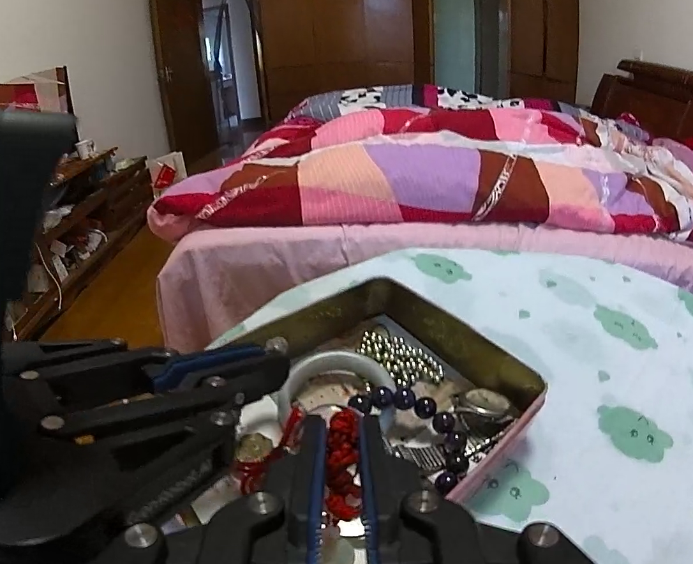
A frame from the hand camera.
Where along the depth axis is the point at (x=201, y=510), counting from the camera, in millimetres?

About 160 millimetres.

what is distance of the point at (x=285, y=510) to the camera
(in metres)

That's 0.07 metres.

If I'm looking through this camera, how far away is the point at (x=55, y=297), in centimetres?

It's about 135 centimetres away.

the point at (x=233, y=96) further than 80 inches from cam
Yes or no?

yes

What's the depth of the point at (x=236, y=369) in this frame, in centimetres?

Roughly 15 centimetres.

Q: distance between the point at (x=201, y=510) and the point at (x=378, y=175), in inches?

Best guess: 29 inches.

